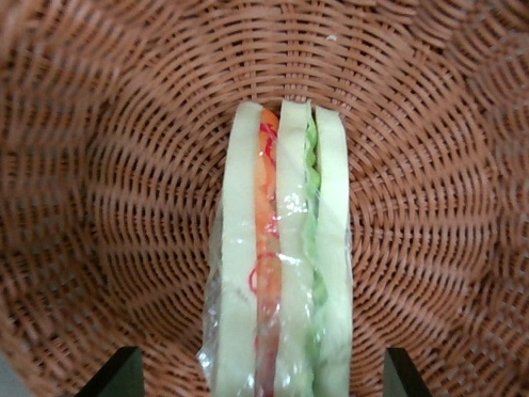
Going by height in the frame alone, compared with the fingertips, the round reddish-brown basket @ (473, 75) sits higher.
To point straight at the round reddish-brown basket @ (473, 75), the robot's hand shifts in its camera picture up.
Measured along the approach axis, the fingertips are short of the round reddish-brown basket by 4.4 cm.
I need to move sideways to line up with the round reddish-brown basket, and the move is 9.3 cm right.
